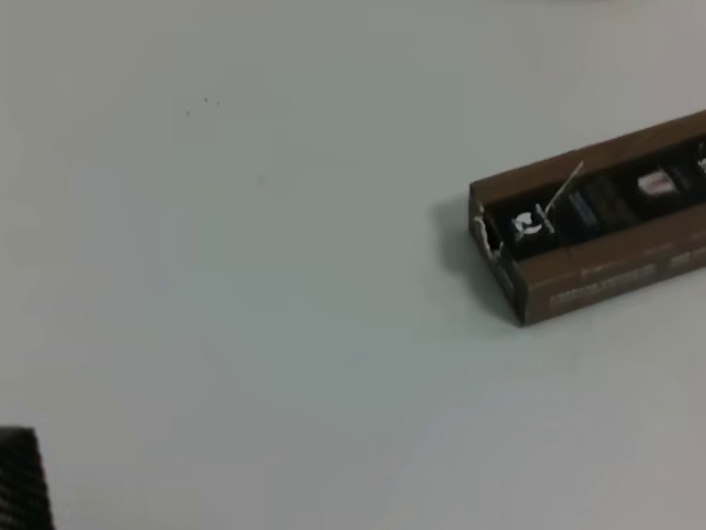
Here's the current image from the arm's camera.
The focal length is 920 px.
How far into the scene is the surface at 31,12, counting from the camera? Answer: 58.6 centimeters.
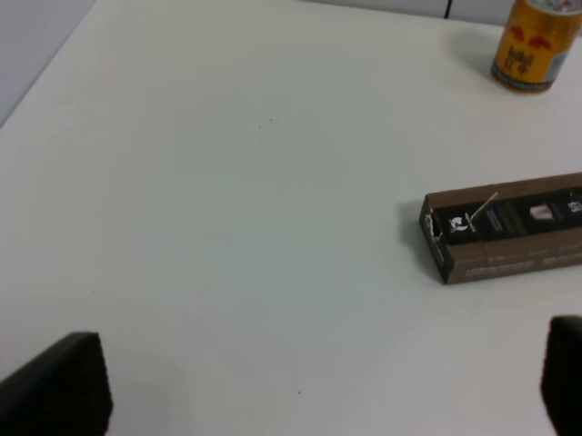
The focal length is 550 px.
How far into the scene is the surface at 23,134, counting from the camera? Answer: 50.6 centimeters.
